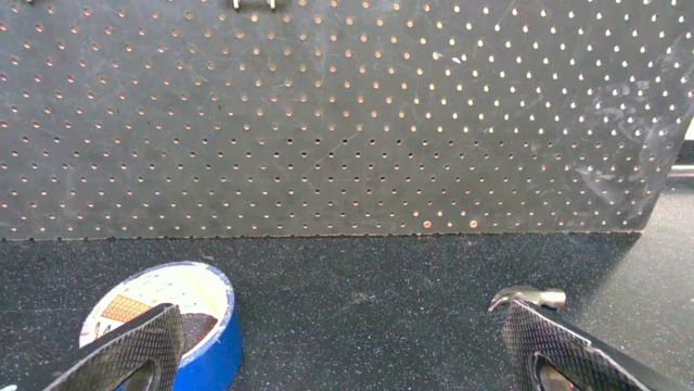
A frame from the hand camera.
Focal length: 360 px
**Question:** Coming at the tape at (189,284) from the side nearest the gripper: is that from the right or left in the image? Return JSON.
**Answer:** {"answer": "right"}

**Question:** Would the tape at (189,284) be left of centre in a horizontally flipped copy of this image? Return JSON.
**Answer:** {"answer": "no"}

